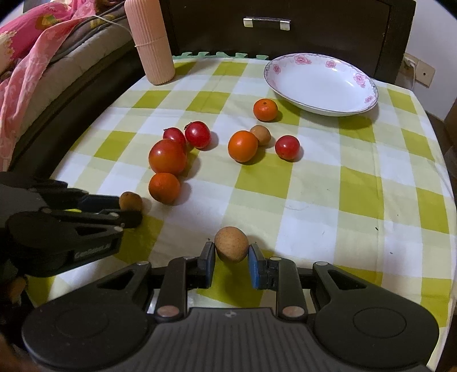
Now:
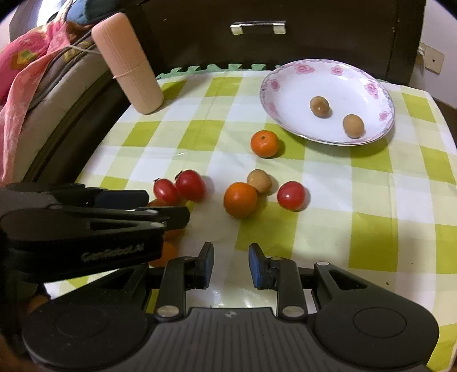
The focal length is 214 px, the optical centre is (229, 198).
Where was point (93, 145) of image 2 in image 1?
[102, 107]
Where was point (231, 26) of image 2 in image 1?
[244, 19]
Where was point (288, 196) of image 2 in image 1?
[285, 146]
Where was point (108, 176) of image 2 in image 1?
[116, 131]
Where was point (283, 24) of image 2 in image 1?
[288, 22]
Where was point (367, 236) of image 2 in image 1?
[355, 187]
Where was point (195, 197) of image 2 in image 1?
[201, 145]
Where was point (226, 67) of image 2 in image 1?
[233, 55]
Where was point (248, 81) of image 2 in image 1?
[252, 66]
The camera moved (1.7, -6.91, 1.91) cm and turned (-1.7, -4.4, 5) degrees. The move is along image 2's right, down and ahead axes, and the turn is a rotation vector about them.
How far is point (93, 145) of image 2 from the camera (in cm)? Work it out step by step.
In image 1: (102, 107)
Lens distortion: too large to triangulate
Depth by eye ≈ 34.1 cm
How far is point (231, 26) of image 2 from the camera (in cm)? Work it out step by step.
In image 1: (244, 19)
Lens distortion: too large to triangulate
Depth by eye ≈ 27.2 cm
